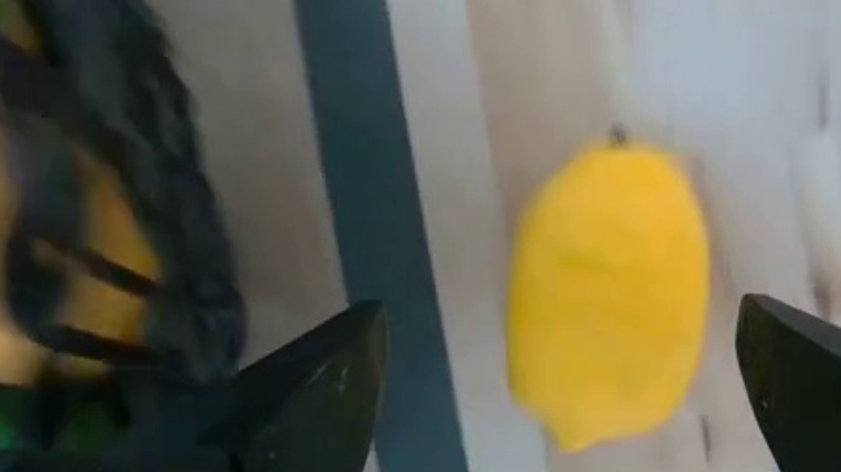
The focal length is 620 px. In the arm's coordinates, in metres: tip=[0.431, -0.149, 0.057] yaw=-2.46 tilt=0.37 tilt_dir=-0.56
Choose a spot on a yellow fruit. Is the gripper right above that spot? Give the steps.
Yellow fruit: pixel (612, 270)
Going straight down, the gripper lands at: (564, 311)
Gap right in the image ≈ 0.010 m
Gap up in the image ≈ 0.009 m
Image right, in the arm's axes = (cos(yaw), sin(yaw)) = (cos(-2.46), sin(-2.46)) = (-0.777, -0.630)
Image up, in the arm's axes = (-sin(yaw), cos(yaw)) = (0.630, -0.777)
Move = gap right × image right + gap up × image up = 0.010 × (-0.777, -0.630) + 0.009 × (0.630, -0.777) = (-0.002, -0.013) m
Target = tip + move = (0.431, -0.149) + (-0.002, -0.013) = (0.429, -0.162) m
Length of the move = √((-0.002)² + (-0.013)²) = 0.013 m
Lined up (within 0.02 m)? 0.013 < 0.02, so yes
